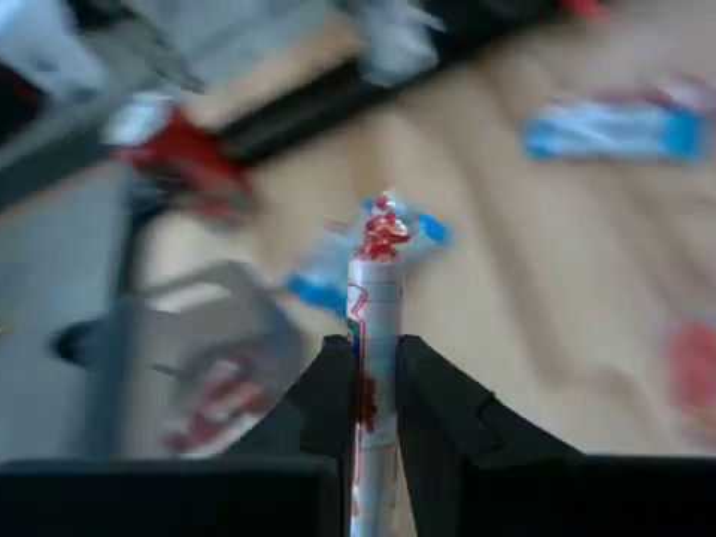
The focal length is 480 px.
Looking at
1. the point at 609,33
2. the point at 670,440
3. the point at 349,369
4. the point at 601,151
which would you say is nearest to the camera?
the point at 349,369

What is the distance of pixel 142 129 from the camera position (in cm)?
35.0

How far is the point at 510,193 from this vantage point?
13.11 inches

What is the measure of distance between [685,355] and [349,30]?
0.418m

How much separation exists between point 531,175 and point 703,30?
5.73 inches

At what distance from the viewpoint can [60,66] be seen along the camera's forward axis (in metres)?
2.864

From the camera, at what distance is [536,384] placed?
267 millimetres

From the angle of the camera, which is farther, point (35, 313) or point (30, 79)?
point (30, 79)

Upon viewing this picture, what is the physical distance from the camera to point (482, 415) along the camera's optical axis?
0.070m

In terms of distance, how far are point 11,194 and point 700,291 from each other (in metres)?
3.512

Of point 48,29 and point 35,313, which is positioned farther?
point 48,29

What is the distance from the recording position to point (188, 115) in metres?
0.373

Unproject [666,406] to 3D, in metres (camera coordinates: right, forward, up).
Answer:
(0.147, 0.238, -0.066)

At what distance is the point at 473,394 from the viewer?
0.077 m

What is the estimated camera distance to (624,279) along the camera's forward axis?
275 mm

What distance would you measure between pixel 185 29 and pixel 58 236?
130.0cm

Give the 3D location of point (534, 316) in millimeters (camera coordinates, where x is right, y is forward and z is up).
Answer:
(102, 285, -28)
